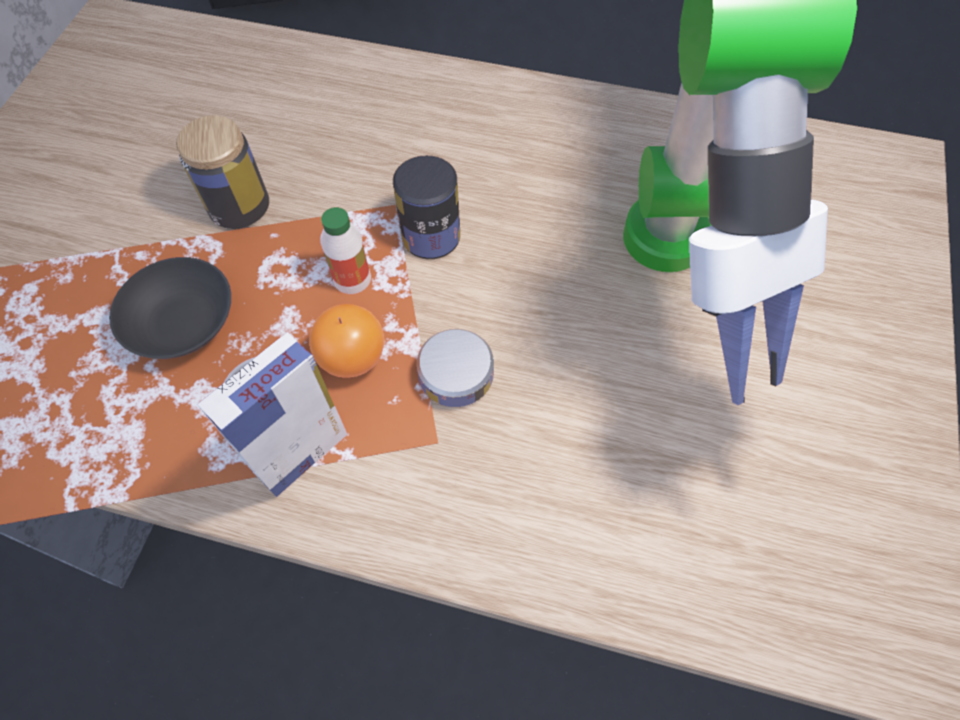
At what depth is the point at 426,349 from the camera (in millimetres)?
800

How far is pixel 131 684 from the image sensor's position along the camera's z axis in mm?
1538

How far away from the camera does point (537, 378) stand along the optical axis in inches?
32.35

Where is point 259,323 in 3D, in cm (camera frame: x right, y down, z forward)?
(-26.1, -4.3, 85.9)

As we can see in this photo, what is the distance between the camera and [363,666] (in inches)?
61.00

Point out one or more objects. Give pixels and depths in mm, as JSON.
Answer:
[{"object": "box", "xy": [277, 414], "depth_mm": 652}]

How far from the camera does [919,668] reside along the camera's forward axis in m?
0.673

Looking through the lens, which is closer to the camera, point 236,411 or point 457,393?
point 236,411

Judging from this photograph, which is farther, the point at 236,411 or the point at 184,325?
the point at 184,325

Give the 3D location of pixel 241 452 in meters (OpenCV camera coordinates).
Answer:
(-0.212, 0.082, 0.647)

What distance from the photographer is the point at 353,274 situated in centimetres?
84.6

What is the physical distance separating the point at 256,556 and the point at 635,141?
48.77 inches

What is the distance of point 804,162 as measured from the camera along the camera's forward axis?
19.28 inches

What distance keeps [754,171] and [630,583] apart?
414 millimetres

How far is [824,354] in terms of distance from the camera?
32.76 inches

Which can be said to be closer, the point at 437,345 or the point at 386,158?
the point at 437,345

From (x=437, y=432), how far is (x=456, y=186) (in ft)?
0.912

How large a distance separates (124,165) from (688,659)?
0.919 metres
